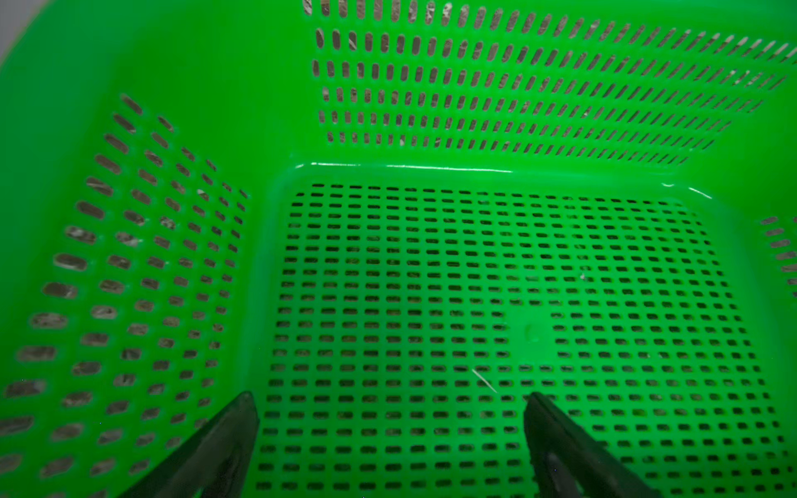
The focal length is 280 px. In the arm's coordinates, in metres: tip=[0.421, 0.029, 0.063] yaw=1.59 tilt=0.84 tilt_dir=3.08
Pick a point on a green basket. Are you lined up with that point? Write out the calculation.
Green basket: at (328, 208)
Where the gripper would land if lowered straight down: (376, 394)
Gap right in the image ≈ -0.030 m
Gap up in the image ≈ 0.097 m
Image right, in the arm's axes = (cos(yaw), sin(yaw)) = (cos(1.59), sin(1.59)) = (-0.019, 1.000)
Image up, in the arm's axes = (-sin(yaw), cos(yaw)) = (-1.000, -0.019)
Move = gap right * image right + gap up * image up = -0.030 * (-0.019, 1.000) + 0.097 * (-1.000, -0.019) = (-0.096, -0.032) m
Target = tip + move = (0.421, 0.029) + (-0.096, -0.032) = (0.325, -0.003) m
Length of the move = sqrt((-0.096)^2 + (-0.032)^2) = 0.101 m
Lined up (within 0.02 m)? 0.101 >= 0.02, so no
